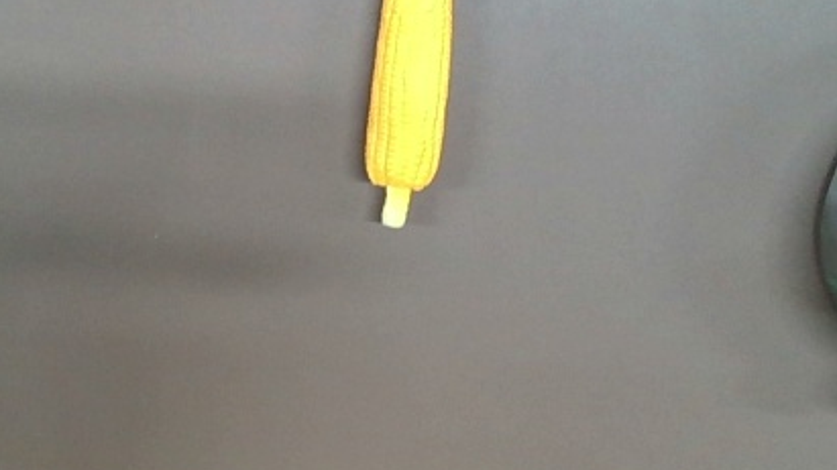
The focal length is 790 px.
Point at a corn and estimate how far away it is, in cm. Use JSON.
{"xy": [410, 76], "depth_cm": 49.8}
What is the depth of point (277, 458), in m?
0.64
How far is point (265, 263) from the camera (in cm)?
58.4
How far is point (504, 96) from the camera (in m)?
0.53
